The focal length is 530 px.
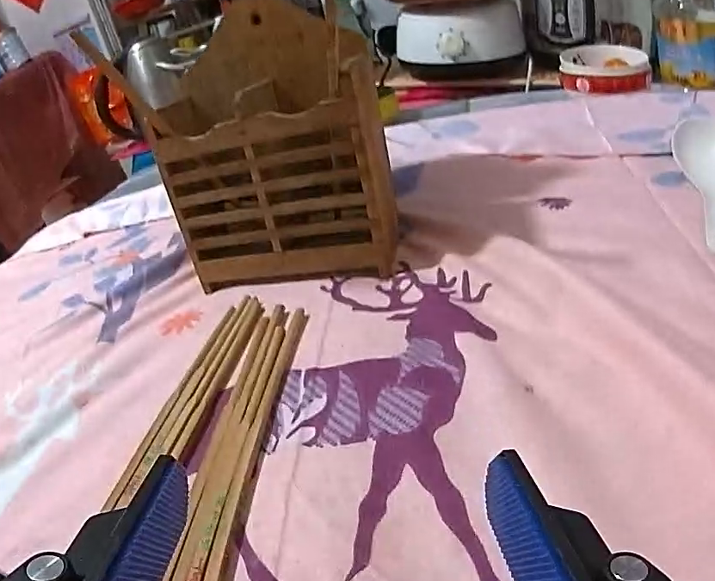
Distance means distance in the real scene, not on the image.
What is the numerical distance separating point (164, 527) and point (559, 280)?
0.790 ft

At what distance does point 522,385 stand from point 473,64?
697 mm

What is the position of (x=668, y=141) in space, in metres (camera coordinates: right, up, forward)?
(0.301, 0.148, 0.437)

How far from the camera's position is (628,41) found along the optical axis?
71.6 centimetres

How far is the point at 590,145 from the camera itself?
45.5cm

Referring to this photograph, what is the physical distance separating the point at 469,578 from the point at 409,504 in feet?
0.129

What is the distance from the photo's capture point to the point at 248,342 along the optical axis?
1.016 ft

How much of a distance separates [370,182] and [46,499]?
25.6 cm

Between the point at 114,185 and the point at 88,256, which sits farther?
the point at 114,185

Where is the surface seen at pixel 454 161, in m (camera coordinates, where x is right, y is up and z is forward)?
(0.089, 0.119, 0.471)

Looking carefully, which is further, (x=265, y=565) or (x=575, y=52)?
(x=575, y=52)

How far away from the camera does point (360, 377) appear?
0.840 feet

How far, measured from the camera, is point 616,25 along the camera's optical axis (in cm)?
70.5

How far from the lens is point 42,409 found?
11.24 inches

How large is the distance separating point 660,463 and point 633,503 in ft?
0.072

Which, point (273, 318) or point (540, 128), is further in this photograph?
point (540, 128)

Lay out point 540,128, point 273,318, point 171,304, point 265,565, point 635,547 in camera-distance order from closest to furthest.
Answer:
point 635,547 < point 265,565 < point 273,318 < point 171,304 < point 540,128

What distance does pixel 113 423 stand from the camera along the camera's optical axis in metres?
0.264

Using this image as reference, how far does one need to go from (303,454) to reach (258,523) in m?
0.039

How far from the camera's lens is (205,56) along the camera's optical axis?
349 mm

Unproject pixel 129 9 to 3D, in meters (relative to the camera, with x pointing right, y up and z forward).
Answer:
(-0.909, 1.160, 1.799)

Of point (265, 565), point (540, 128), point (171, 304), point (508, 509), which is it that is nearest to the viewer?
point (508, 509)

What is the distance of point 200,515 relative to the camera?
0.196m
